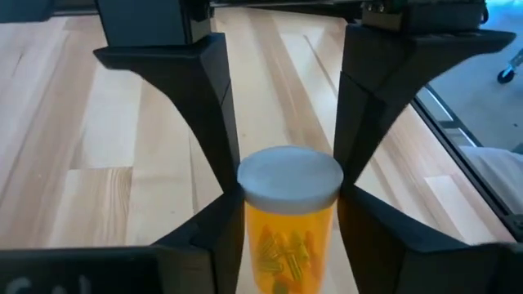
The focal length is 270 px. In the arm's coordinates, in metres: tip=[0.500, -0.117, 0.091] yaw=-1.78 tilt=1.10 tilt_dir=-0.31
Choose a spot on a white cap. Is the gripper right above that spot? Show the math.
White cap: at (289, 175)
Where the gripper would land: (288, 195)
Offset right in the picture ≈ -0.001 m
Offset up in the picture ≈ 0.006 m
Picture right, in the arm's axes = (cos(yaw), sin(yaw)) = (cos(-1.78), sin(-1.78)) = (-0.208, -0.978)
Picture up, in the arm's axes = (-sin(yaw), cos(yaw)) = (0.978, -0.208)
Move = offset right × picture right + offset up × picture up = -0.001 × (-0.208, -0.978) + 0.006 × (0.978, -0.208) = (0.006, 0.000) m
New position = tip + move = (0.500, -0.117) + (0.006, 0.000) = (0.506, -0.117) m
Distance to move = √(0.006² + 0.000²) = 0.006 m
Lined up (within 0.02 m)? 0.006 < 0.02, so yes
